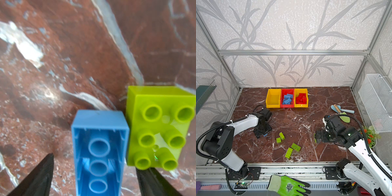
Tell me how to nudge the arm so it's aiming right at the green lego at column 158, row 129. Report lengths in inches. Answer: right by 1.5 in; up by 1.7 in
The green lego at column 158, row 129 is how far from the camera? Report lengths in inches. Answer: 2.5 in
